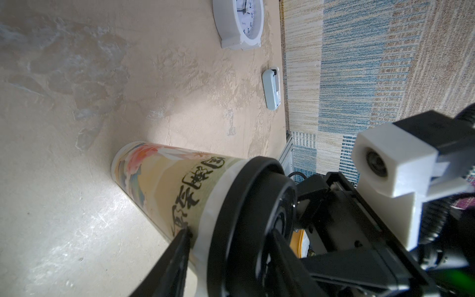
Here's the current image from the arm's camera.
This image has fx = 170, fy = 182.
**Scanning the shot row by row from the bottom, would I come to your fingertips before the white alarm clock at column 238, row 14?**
Yes

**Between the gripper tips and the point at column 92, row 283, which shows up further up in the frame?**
The gripper tips

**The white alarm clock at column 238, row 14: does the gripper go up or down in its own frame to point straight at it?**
Up

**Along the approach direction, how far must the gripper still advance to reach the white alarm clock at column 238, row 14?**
About 0.270 m

